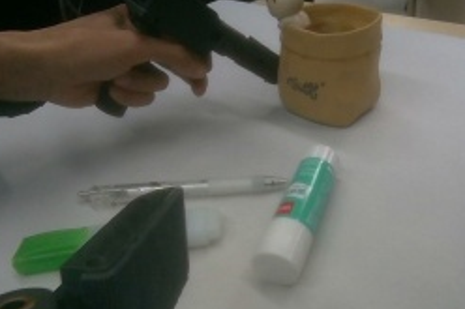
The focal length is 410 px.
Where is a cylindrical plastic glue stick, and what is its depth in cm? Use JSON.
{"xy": [282, 253], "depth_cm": 20.1}
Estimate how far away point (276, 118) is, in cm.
34.8
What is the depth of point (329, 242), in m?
0.234
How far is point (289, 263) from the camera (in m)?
0.201
